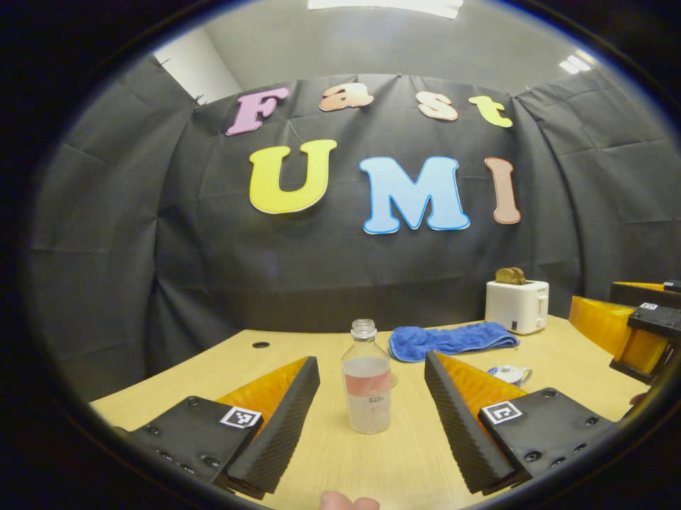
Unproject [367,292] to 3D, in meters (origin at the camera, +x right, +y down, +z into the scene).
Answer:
(0.089, 0.143, 0.736)

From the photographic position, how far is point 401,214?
73.1 centimetres

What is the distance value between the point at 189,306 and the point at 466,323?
1090mm

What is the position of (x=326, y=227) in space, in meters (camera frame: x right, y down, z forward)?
(-0.047, -0.106, 0.753)

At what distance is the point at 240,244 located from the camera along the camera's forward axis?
782mm

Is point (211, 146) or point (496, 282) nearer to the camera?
point (496, 282)

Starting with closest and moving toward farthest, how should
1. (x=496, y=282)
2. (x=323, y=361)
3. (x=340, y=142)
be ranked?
(x=323, y=361) → (x=496, y=282) → (x=340, y=142)

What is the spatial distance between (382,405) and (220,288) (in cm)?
77.0

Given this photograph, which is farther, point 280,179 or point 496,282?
point 280,179

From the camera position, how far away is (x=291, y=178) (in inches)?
30.73

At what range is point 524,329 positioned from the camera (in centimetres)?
46.7

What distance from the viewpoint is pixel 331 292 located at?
2.452ft

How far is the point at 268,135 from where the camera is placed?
0.799m

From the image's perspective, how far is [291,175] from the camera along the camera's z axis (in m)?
0.781

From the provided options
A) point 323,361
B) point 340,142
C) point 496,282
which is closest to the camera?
point 323,361

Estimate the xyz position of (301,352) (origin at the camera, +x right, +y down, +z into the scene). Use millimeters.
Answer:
(-117, 314, 588)

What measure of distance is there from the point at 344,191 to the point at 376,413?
28.17 inches

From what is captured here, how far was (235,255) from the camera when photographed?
2.568ft

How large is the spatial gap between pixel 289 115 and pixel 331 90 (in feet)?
0.820

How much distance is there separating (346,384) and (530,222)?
0.939 m

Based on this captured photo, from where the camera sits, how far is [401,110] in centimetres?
74.7

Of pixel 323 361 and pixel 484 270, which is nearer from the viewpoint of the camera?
pixel 323 361

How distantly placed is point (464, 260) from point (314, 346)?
0.597 meters
